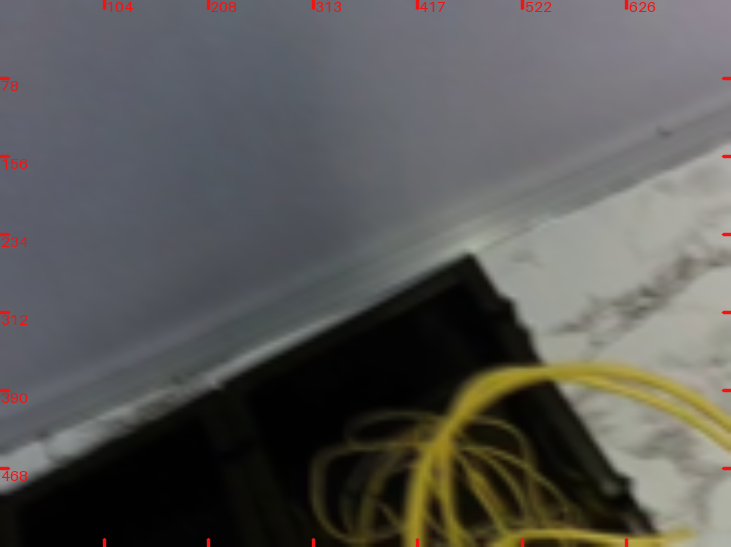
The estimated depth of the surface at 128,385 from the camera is 46 cm.
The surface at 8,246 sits 38 cm from the camera.
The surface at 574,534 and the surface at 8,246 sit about 30 cm from each other.
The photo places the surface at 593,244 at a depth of 41 cm.
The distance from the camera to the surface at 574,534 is 28 cm.
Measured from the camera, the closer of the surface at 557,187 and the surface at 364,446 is the surface at 364,446.
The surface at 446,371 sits 36 cm from the camera.
